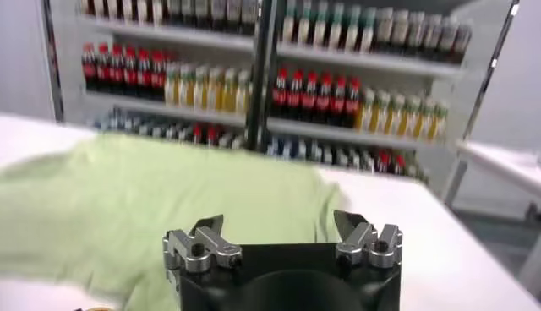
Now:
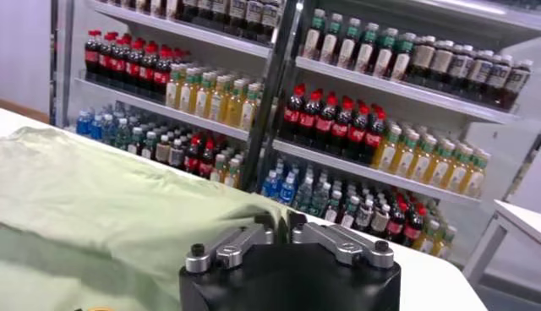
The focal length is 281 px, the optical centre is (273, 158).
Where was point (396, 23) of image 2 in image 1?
out of view
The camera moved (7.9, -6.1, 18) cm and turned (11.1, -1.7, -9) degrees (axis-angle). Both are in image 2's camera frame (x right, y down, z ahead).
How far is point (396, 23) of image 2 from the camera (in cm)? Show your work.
In image 1: out of view, so can't triangulate
Estimated depth ≈ 127.9 cm
